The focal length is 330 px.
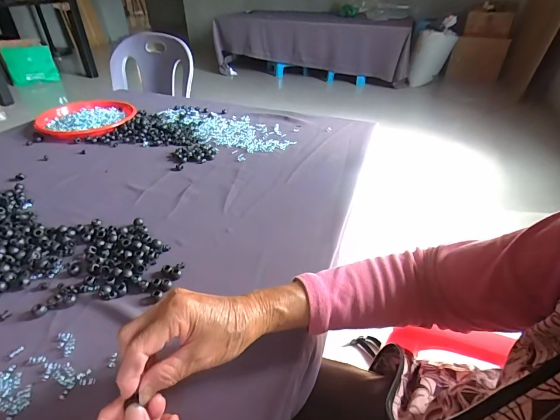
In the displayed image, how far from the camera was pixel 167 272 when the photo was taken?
0.45m

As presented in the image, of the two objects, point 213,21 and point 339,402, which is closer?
point 339,402

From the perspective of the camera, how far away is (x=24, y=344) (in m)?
0.37

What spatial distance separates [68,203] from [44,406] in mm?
365

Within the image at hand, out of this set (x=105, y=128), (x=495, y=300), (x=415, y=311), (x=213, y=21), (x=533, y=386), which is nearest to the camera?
(x=533, y=386)

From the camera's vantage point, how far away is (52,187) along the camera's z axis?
62.1 centimetres

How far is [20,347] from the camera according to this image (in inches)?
14.49

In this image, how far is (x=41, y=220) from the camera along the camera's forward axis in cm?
54.3

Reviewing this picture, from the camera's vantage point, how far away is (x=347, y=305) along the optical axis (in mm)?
344

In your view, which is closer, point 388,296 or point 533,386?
point 533,386

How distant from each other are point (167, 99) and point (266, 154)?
54.9cm

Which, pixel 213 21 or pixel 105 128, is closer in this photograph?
pixel 105 128

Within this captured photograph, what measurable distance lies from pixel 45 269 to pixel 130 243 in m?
0.11

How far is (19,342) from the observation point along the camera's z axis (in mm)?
374

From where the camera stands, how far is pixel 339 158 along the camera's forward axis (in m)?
0.86

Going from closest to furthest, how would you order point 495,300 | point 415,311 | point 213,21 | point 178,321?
point 178,321 < point 495,300 < point 415,311 < point 213,21

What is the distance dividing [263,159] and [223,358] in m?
0.52

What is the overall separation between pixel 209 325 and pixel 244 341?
0.127 ft

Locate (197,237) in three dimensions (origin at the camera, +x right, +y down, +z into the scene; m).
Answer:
(-0.132, 0.043, 0.524)

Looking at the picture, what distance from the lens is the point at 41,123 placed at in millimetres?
802

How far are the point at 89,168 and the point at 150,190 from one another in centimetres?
18.0

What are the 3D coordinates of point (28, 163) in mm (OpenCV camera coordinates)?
(-527, -97, 688)

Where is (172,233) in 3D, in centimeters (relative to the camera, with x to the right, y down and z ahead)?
(-17.1, 3.7, 52.4)
